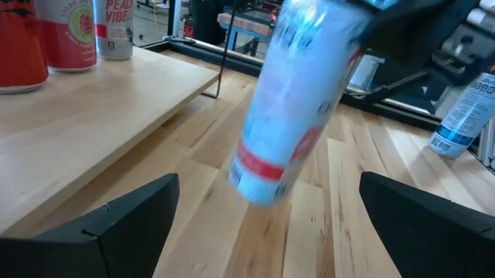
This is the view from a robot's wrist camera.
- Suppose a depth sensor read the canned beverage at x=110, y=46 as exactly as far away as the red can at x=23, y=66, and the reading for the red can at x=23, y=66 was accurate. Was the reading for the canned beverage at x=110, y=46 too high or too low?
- too low
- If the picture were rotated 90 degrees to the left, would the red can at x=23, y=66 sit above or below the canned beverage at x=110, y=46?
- below
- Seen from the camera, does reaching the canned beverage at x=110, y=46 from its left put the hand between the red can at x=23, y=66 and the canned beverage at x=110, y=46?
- yes
